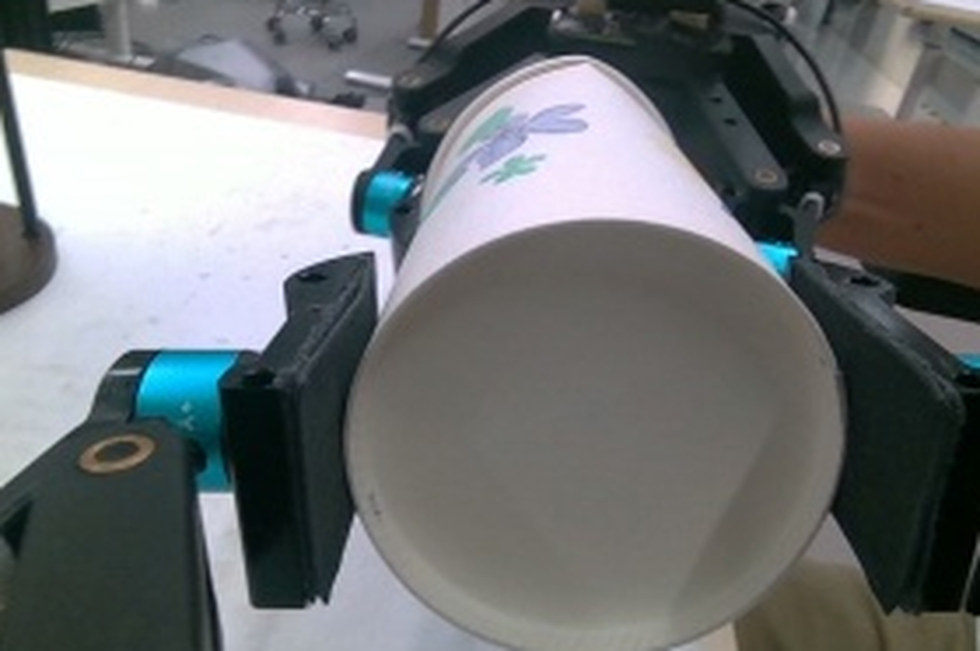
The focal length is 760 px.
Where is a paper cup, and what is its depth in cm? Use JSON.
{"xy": [596, 407], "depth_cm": 8.2}
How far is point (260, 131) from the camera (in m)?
0.54
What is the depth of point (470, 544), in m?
0.09
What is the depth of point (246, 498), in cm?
7.8
